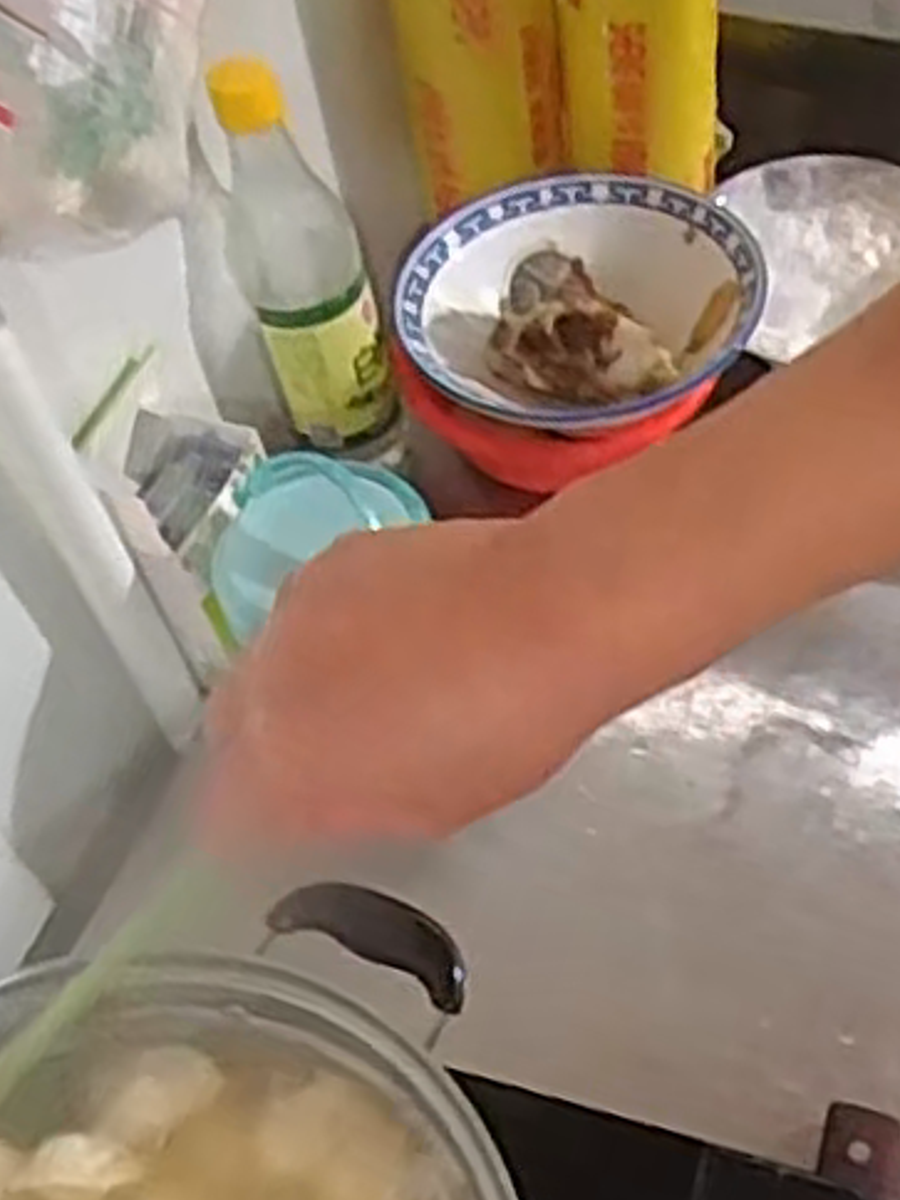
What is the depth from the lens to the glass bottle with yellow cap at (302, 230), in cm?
71.5
